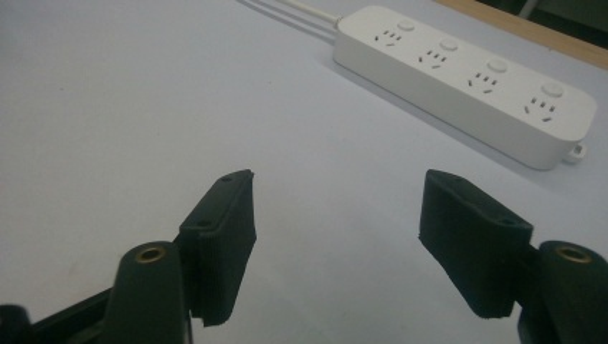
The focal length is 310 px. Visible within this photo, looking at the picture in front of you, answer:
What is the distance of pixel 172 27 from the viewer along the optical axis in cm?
30.7

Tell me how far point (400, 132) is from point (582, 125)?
0.117 meters

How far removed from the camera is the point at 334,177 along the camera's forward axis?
0.679 feet

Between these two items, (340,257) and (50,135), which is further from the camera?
(50,135)

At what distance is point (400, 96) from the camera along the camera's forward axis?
0.258m

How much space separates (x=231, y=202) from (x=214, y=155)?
13.8 centimetres

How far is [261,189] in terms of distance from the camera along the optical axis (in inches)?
7.76

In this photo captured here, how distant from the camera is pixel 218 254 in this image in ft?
0.227

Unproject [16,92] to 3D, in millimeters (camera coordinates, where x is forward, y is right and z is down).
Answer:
(238, -220, -61)

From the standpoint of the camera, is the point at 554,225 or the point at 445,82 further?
the point at 445,82

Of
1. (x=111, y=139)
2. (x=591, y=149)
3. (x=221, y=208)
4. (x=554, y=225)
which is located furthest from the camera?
(x=591, y=149)

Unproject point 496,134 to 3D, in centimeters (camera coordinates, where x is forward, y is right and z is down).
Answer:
(22.2, 13.9, -2.7)

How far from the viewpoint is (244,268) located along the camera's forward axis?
0.287 feet

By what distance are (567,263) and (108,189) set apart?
215 millimetres

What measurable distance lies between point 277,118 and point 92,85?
0.153m

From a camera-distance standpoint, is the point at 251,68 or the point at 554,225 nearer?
the point at 554,225

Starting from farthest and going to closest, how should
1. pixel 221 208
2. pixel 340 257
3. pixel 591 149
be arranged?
pixel 591 149 > pixel 340 257 > pixel 221 208

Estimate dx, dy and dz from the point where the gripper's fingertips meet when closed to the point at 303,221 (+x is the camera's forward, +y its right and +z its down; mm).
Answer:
(73, -9, 23)

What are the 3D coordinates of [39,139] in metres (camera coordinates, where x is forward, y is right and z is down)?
(0.211, -0.180, -0.022)

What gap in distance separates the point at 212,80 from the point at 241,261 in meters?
0.211

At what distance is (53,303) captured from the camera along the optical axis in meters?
0.149

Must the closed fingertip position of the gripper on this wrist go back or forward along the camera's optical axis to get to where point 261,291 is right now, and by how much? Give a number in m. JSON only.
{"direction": "forward", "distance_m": 0.046}

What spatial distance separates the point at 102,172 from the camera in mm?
198

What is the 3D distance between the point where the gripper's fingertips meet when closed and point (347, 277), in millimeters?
75

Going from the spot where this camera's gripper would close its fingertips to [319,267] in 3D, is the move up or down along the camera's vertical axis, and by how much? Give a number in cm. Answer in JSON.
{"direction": "down", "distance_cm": 4.5}

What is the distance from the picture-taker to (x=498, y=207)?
7.7cm
